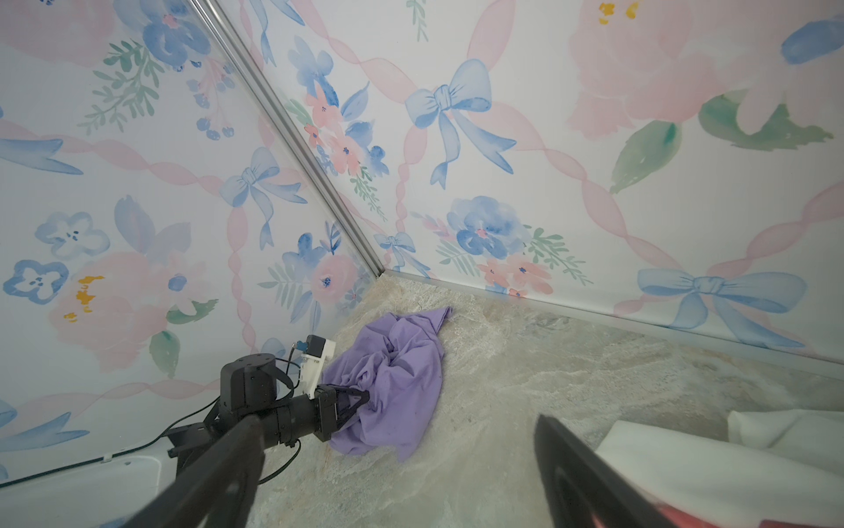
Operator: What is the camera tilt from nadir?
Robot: 54 deg
